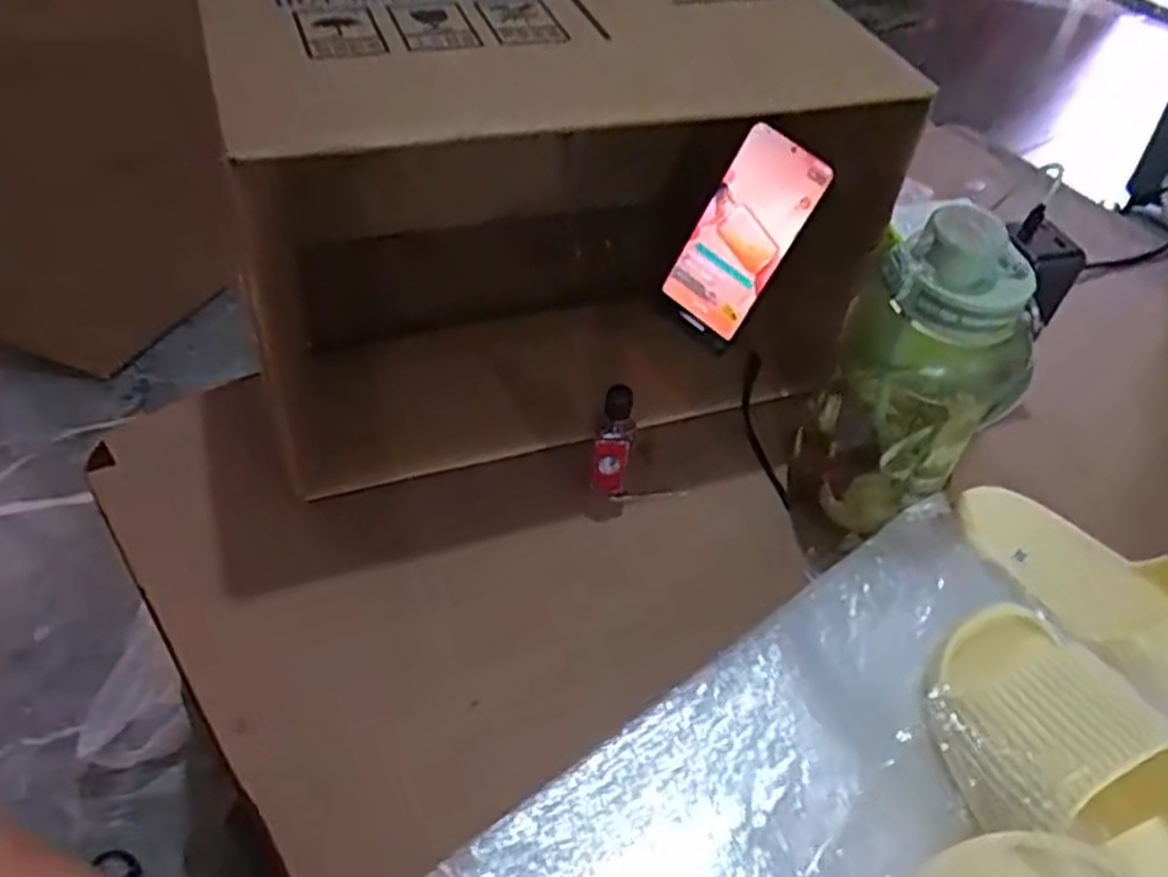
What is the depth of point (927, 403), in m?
0.479
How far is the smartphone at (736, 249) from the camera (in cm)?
63.8
